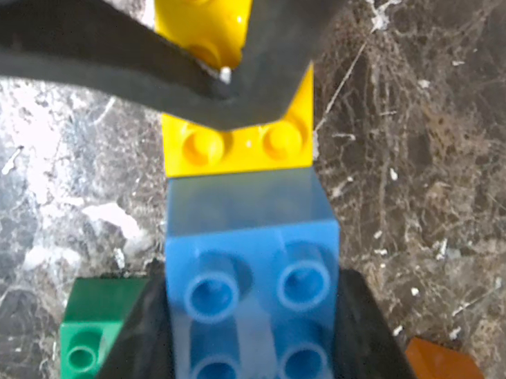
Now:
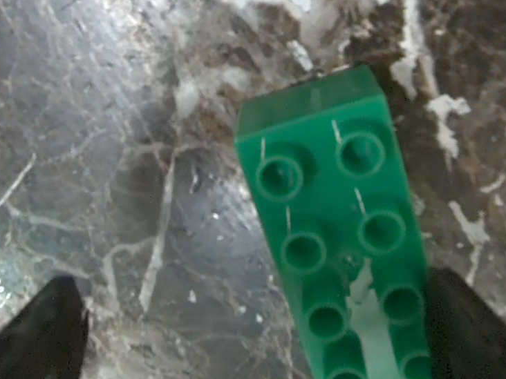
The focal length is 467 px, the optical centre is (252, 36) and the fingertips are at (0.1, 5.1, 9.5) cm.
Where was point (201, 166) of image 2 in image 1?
[24, 302]
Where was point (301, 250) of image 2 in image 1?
out of view
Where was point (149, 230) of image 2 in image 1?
out of view
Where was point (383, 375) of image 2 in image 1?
out of view
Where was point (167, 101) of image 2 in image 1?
[18, 256]
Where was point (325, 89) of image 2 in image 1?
[127, 289]
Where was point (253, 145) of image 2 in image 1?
[73, 330]
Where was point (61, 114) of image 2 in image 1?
out of view
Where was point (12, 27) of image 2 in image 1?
out of view
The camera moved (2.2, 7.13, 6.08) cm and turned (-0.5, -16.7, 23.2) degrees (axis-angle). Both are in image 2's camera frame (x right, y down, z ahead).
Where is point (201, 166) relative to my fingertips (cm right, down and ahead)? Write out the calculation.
Match in image 1: (24, 302)
Lens distortion: small, but non-square pixels can throw off triangulation
Depth by eye: about 11.7 cm
Right of the camera: about -1.3 cm
Down from the camera: about 3.0 cm
Offset = (right, down, depth) - fingertips = (-1.3, 3.0, 11.7) - (0.1, 5.1, 9.5) = (-1.4, -2.1, 2.2) cm
Would closing now pinch that exact spot? no
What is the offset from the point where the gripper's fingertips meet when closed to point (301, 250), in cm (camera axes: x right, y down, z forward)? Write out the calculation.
Match in image 1: out of view, so can't triangulate
Depth by eye: about 9.7 cm
Right of the camera: about 1.0 cm
Down from the camera: about 4.1 cm
Offset = (right, down, depth) - fingertips = (1.0, 4.1, 9.7) - (0.1, 5.1, 9.5) = (0.9, -1.0, 0.2) cm
Would closing now pinch that exact spot? maybe
